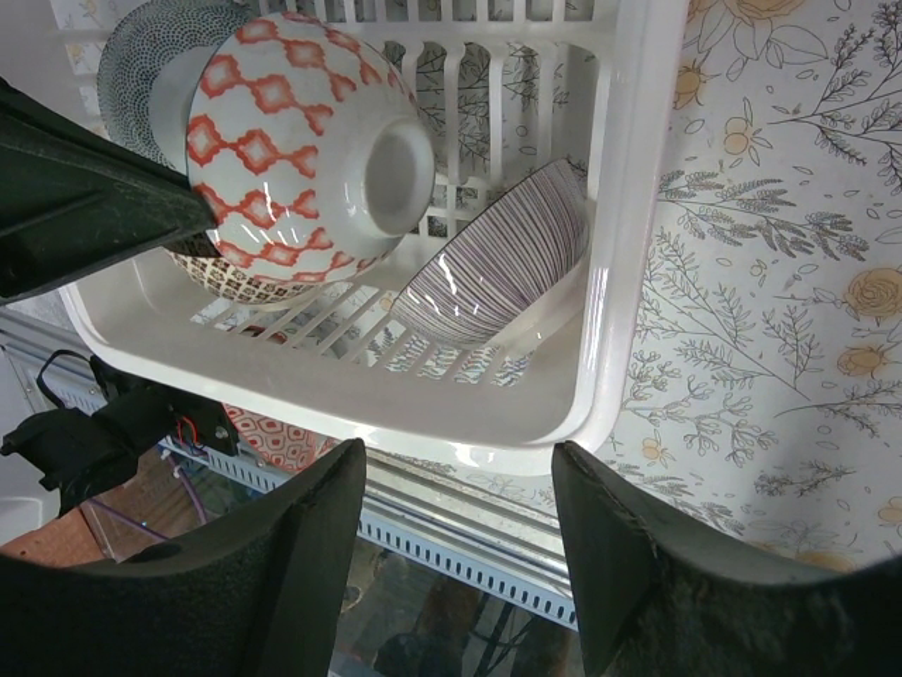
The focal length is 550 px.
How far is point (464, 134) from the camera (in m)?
0.32
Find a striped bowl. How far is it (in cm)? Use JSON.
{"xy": [502, 282], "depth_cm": 23.0}
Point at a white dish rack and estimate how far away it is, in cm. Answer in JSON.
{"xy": [353, 374], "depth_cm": 29.0}
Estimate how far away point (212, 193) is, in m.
0.21
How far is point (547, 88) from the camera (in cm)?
29.2
